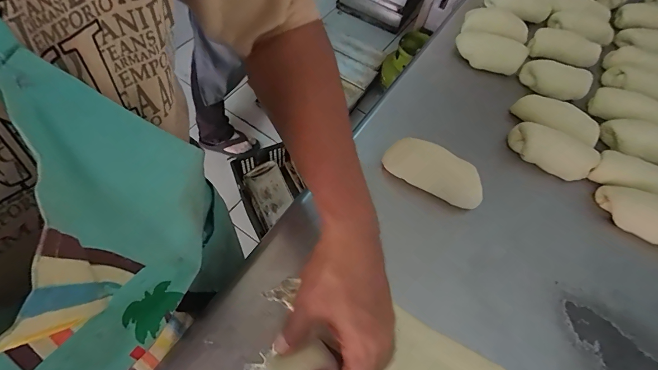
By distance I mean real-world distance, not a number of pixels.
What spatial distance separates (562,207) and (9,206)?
1.836ft

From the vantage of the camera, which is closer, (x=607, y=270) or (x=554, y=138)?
(x=607, y=270)

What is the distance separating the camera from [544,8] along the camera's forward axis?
2.230 feet

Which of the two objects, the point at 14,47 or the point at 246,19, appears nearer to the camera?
the point at 14,47

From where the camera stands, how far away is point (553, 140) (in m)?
0.490

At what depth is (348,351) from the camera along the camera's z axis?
0.259 metres

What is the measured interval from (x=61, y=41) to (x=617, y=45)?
2.859 feet

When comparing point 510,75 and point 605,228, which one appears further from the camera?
point 510,75

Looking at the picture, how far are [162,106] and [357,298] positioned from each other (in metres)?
0.184

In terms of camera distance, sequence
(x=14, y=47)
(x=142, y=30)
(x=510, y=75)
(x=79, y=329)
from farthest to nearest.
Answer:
1. (x=510, y=75)
2. (x=79, y=329)
3. (x=142, y=30)
4. (x=14, y=47)

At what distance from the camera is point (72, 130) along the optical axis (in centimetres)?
16.6

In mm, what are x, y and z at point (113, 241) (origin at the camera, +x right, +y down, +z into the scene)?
(-138, 36, 225)

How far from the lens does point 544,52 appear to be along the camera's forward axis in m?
0.618

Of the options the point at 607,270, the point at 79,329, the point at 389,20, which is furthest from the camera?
the point at 389,20

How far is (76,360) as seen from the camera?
0.230 m

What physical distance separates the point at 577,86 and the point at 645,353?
0.380 m

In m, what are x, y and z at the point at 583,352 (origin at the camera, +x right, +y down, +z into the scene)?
(0.276, 0.181, 0.379)

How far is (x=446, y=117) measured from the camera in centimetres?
66.2

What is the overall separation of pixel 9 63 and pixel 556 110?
589 millimetres

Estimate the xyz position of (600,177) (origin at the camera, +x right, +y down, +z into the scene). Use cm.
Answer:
(37.7, -1.0, 48.7)

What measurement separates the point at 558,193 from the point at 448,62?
0.290 metres

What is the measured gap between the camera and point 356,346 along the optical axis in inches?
10.09

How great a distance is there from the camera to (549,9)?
2.220 ft
